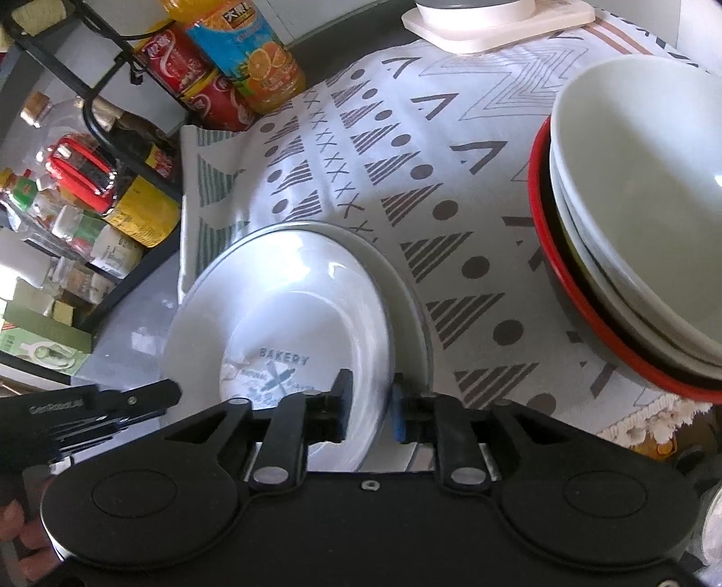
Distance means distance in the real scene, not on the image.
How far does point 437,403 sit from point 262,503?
0.06m

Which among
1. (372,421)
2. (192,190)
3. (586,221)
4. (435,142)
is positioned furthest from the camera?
(192,190)

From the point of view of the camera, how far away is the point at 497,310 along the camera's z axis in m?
0.19

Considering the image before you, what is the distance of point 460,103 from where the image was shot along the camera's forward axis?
10.09 inches

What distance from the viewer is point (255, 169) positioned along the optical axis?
333mm

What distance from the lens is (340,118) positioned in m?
0.31

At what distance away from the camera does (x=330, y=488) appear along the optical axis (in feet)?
0.18

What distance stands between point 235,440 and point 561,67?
1.226 feet

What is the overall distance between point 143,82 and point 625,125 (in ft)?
1.65

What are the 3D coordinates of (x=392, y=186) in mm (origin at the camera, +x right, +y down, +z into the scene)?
(17, -86, 248)

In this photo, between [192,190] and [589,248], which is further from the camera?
[192,190]

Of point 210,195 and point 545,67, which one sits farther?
point 210,195

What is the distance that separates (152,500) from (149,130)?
0.42 m

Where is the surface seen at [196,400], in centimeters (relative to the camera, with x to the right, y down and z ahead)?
(-11.3, 6.6, 19.1)

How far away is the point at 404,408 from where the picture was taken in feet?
0.32

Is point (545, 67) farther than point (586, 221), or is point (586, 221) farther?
point (545, 67)

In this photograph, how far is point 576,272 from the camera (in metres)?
0.10

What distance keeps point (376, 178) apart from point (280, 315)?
132mm

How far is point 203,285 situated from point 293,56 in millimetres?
343

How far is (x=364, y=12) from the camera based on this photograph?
1.100 ft

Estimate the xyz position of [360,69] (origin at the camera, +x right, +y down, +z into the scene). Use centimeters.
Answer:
(-1.1, -26.5, 32.5)

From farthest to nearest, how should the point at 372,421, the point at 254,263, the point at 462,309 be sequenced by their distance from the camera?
the point at 254,263
the point at 462,309
the point at 372,421

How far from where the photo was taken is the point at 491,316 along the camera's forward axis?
188 millimetres
